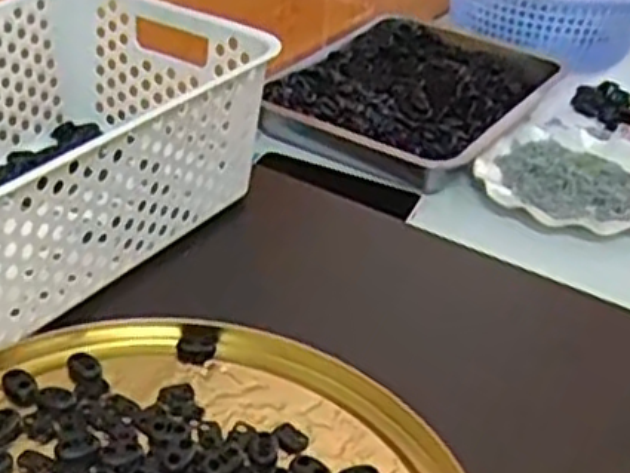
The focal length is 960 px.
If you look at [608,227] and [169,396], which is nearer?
[169,396]

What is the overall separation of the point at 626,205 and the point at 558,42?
0.354 metres

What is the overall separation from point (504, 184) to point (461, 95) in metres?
0.160

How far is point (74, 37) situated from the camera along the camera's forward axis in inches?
28.81

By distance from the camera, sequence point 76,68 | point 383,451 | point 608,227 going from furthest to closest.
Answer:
point 608,227, point 76,68, point 383,451

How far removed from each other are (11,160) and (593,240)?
0.499 metres

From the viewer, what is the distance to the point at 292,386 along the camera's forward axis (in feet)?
1.684

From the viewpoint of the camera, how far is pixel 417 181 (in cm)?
90.8

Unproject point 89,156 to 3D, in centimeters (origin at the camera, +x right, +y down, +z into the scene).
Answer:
(-12.3, -4.4, 52.0)

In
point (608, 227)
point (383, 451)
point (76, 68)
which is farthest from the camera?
point (608, 227)

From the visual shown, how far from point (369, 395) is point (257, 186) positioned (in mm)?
239

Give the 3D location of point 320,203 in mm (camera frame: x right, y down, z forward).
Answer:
(4, -23, 691)

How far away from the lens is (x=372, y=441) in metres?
0.483

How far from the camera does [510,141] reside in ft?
3.203

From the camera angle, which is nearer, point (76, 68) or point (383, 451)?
point (383, 451)

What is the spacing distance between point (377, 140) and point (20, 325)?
49.8cm

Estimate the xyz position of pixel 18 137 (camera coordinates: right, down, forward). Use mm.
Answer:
(-225, -76, 719)

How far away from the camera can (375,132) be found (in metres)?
0.953

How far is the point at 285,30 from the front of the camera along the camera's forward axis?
1.072 m

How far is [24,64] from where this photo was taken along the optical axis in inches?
27.92

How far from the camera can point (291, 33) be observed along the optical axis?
107.5 cm

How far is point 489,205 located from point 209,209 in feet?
1.088

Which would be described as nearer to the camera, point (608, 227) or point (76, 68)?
point (76, 68)
